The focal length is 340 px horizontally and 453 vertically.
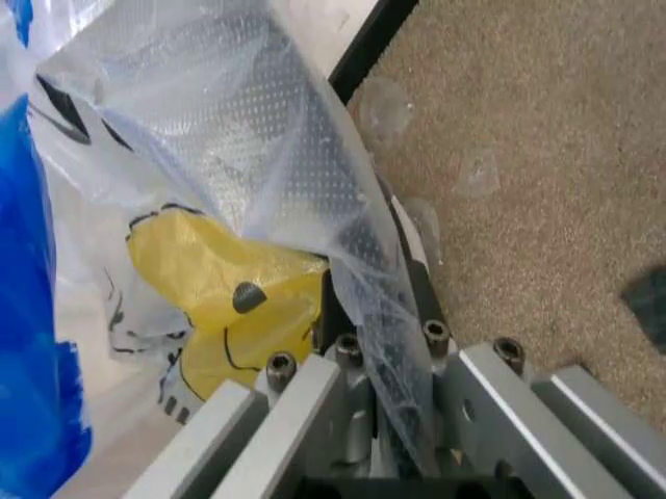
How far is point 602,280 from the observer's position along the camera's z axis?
31.0cm

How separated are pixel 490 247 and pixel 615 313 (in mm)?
117

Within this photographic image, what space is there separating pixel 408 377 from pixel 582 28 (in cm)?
38.4

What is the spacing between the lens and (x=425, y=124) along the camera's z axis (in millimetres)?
433

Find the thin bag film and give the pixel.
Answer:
(343,238)

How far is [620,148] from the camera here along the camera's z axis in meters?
0.307

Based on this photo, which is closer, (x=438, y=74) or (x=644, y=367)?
(x=644, y=367)

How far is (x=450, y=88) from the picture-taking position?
0.415 m

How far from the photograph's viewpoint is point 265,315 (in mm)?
133

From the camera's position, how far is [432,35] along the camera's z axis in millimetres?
431

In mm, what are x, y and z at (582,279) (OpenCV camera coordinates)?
(242, 21, 320)

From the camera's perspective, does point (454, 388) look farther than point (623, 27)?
No

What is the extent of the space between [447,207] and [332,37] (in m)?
0.211

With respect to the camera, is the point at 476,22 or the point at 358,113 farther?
the point at 358,113

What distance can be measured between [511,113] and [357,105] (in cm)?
20.8

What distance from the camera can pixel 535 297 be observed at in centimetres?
34.5

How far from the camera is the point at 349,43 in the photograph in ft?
1.475

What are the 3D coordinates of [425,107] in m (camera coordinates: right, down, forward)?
(0.123, -0.138, 0.434)
